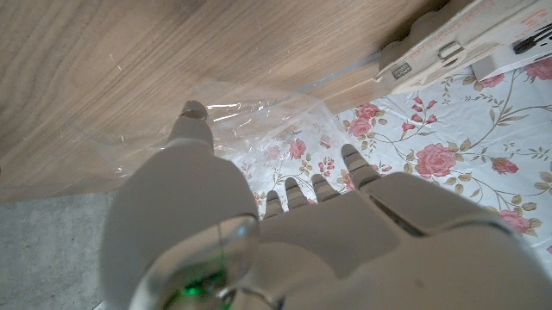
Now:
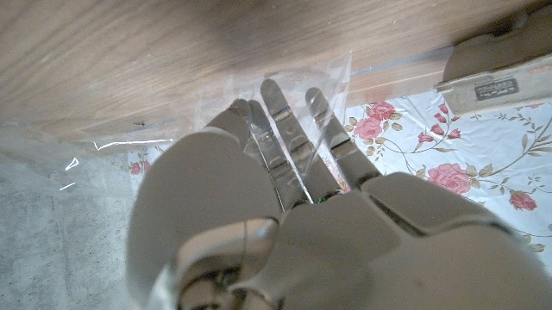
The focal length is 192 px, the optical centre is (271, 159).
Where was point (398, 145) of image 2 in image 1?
[386, 136]
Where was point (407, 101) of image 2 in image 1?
[387, 99]
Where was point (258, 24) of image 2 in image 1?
[251, 58]
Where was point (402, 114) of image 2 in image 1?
[385, 110]
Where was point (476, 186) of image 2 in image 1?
[460, 159]
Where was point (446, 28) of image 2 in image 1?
[363, 42]
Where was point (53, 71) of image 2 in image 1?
[153, 98]
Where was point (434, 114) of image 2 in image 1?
[411, 106]
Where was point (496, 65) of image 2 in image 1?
[397, 57]
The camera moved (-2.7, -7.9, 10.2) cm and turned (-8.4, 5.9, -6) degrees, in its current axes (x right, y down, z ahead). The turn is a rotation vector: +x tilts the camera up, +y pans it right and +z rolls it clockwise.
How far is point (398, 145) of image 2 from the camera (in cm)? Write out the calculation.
Same point in image 1: (386, 136)
Lens distortion: small
Corrected for the turn = (386, 136) rotated by (8.4, -5.9, 6) degrees = (366, 120)
Parallax in x = 366 - 398 = -32 px
Pixels from centre = 366 - 271 = 95 px
Depth = (focal length × move right - pixels from centre × move ahead) / parallax = (192 × (-2.7) - 95 × 10.2) / (-32) = (-518.4 - 969) / (-32) = -1487.4 / (-32) = 46.5 cm
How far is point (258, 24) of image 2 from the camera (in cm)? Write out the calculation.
Same point in image 1: (251, 58)
Lens distortion: small, but non-square pixels can throw off triangulation
Estimated depth ≈ 12.1 cm
